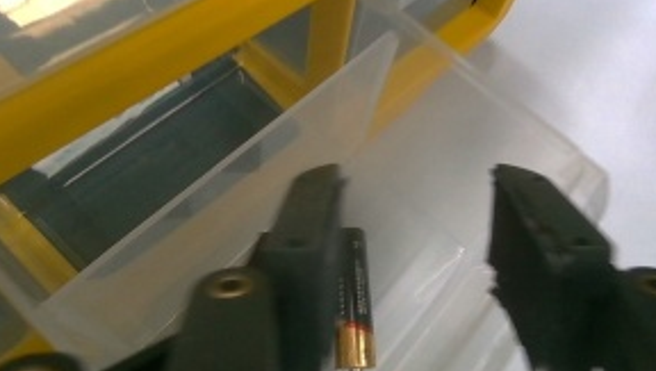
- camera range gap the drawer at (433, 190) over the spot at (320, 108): 3.6 inches
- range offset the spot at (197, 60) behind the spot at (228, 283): 1.7 inches
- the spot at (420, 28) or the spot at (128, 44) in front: the spot at (128, 44)
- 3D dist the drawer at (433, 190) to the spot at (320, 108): 4.3 inches
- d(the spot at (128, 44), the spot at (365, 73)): 2.7 inches
